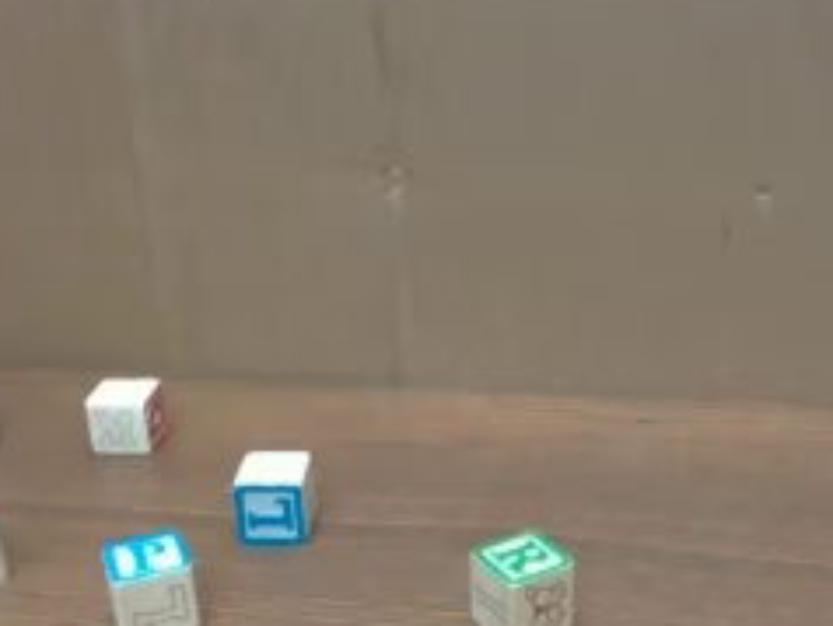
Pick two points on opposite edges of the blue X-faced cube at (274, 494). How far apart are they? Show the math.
Real size ~ 3.9 cm
Opposite edges: (274, 452), (274, 543)
Apparent size = 543 - 452 = 91 px
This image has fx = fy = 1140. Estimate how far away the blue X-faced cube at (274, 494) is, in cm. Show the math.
Distance from the camera = focal length * real size / apparent size = 1140 * 3.9 / 91 = 48.9 cm
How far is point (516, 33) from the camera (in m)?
0.558
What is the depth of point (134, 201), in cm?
64.0
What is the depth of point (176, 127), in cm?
61.5
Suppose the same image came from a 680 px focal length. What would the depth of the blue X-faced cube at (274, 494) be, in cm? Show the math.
Distance from the camera = focal length * real size / apparent size = 680 * 3.9 / 91 = 29.1 cm
